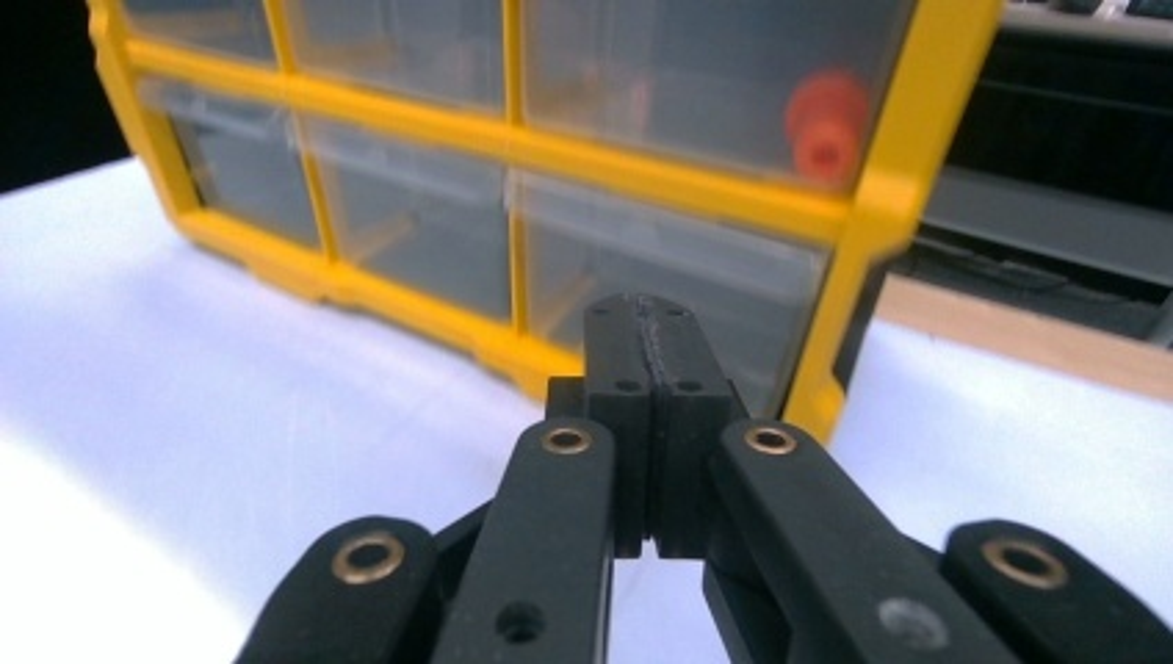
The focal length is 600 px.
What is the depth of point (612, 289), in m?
0.23
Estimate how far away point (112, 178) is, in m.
0.46
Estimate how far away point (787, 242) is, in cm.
18.6
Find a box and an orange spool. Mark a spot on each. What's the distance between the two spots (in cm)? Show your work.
Box: pixel (463, 164), depth ≈ 23.3 cm
Orange spool: pixel (828, 103), depth ≈ 16.8 cm
Gap across the image ≈ 11.5 cm
Depth gap = 23.3 - 16.8 = 6.5 cm
Distance = sqrt(gap across the image^2 + depth gap^2) = sqrt(11.5^2 + 6.5^2) = 13.2 cm
